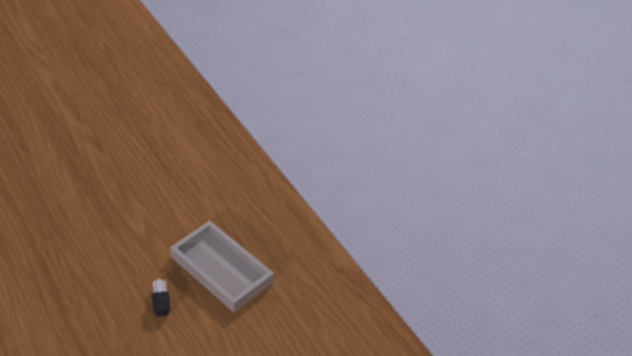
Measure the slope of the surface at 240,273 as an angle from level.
0 deg
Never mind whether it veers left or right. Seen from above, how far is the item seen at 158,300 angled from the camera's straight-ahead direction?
14 deg
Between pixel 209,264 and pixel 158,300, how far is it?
2.6 inches
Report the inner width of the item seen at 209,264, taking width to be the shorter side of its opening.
1.6 inches
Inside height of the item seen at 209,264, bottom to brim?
0.4 inches
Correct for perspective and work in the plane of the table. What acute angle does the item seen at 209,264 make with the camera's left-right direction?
44 deg
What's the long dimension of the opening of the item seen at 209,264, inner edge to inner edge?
3.1 inches
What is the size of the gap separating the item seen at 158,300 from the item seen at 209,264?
1.0 inches
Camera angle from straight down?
45 deg
